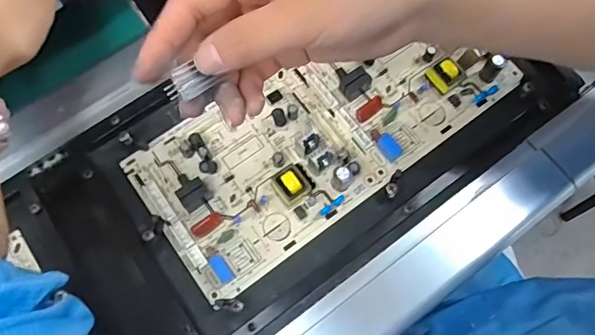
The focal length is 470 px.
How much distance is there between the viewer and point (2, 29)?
26.1cm

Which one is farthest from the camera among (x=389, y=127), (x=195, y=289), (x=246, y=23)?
(x=389, y=127)

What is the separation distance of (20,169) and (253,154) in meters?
0.169

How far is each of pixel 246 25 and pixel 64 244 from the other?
0.718ft

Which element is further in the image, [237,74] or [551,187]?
[551,187]

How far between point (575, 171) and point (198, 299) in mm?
277

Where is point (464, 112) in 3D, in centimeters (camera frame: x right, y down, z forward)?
(12.6, -4.2, 35.7)

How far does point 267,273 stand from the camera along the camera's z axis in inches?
12.77

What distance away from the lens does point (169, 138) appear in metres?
0.356

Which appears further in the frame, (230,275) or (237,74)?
(230,275)

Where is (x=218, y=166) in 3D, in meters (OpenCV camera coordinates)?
(-0.058, -0.001, 0.346)

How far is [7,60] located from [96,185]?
0.108 m

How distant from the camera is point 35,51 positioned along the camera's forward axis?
0.278 m

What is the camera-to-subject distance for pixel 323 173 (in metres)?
0.343

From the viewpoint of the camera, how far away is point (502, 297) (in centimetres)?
32.8

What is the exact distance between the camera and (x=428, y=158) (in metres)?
0.350

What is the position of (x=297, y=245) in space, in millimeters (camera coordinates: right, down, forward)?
(0, 54, 329)

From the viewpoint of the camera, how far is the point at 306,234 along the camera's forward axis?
332mm

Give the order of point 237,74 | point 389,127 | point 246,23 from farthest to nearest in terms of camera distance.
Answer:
1. point 389,127
2. point 237,74
3. point 246,23

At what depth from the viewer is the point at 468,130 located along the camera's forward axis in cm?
35.7

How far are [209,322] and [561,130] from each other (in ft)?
0.925

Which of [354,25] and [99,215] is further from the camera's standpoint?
[99,215]

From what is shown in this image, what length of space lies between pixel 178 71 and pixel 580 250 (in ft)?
3.664
